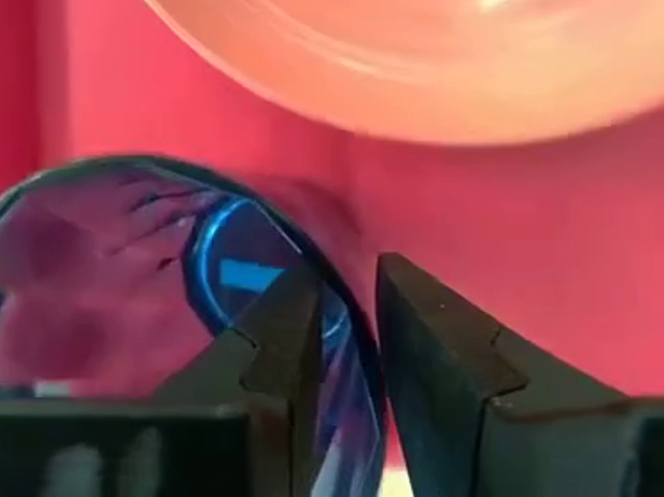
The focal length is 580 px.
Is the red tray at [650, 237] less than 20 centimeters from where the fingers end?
Yes.

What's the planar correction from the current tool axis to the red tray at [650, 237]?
10.6 centimeters to the right and 2.7 centimeters down.

